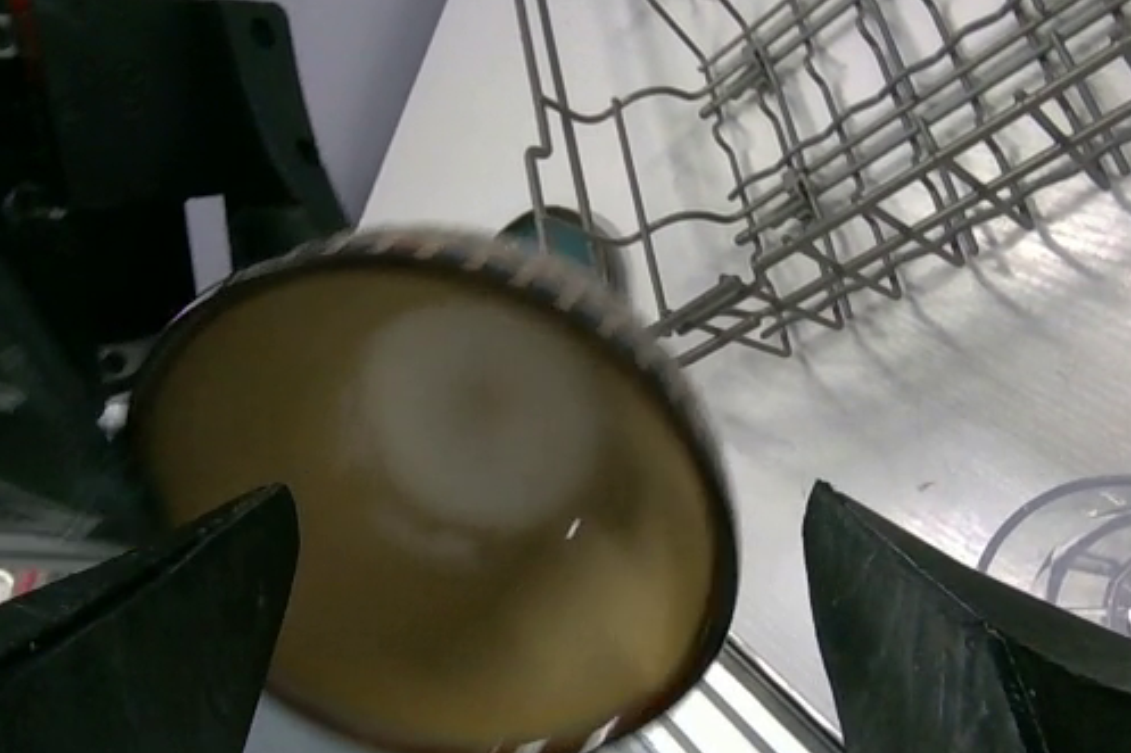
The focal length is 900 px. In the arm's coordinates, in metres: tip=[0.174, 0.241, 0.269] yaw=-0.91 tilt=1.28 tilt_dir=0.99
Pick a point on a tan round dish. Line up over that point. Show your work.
Tan round dish: at (485, 444)
Where the gripper would land: (649, 521)
Gap right in the image ≈ -0.025 m
Gap up in the image ≈ 0.015 m
Image right, in the arm's axes = (cos(yaw), sin(yaw)) = (cos(-0.91), sin(-0.91)) = (0.614, -0.790)
Image up, in the arm's axes = (-sin(yaw), cos(yaw)) = (0.790, 0.614)
Move = gap right * image right + gap up * image up = -0.025 * (0.614, -0.790) + 0.015 * (0.790, 0.614) = (-0.004, 0.029) m
Goal = tip + move = (0.174, 0.241) + (-0.004, 0.029) = (0.170, 0.270) m
Distance to move = sqrt((-0.004)^2 + 0.029^2) = 0.029 m
Lined up to begin with (within 0.02 m)? 0.029 >= 0.02, so no
